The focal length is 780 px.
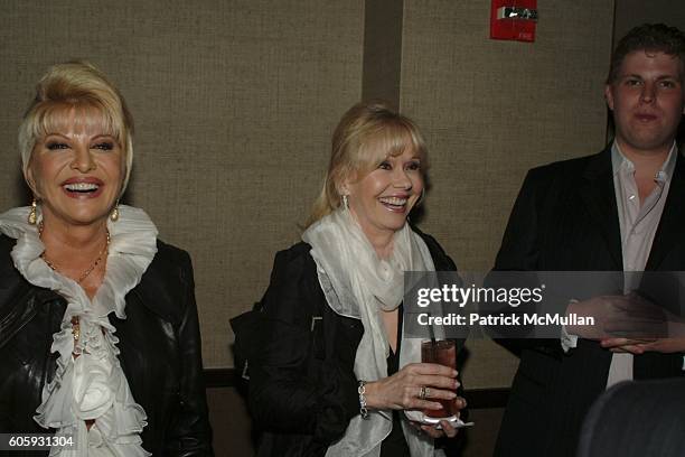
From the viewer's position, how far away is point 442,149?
313 cm

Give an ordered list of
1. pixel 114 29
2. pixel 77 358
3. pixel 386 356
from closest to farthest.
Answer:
1. pixel 77 358
2. pixel 386 356
3. pixel 114 29

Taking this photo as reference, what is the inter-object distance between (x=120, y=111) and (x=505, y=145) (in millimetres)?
1748

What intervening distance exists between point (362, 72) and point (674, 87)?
1.41 m

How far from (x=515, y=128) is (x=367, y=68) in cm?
68

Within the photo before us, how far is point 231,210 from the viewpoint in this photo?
3303 millimetres

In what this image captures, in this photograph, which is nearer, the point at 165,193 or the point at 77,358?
the point at 77,358

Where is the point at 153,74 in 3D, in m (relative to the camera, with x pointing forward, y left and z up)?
(3.13, 0.75, 0.62)

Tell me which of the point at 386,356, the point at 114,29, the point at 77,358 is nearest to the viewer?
the point at 77,358

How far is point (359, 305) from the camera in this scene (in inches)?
88.1

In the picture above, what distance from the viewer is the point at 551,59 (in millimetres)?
3199

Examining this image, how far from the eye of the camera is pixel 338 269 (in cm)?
226

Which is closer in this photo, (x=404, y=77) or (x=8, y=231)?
(x=8, y=231)

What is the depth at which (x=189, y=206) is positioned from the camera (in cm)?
324

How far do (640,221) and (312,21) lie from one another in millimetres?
1638

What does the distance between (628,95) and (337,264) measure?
1.03 metres

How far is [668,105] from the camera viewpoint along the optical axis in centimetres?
236

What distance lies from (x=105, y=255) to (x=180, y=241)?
48.3 inches

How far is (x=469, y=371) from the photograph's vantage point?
324 cm

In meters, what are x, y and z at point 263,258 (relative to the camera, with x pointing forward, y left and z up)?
(3.38, 0.34, -0.13)

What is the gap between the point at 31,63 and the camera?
9.76 feet

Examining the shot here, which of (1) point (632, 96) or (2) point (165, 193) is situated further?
(2) point (165, 193)

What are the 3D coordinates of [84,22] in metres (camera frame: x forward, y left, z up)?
(3.02, 0.99, 0.79)
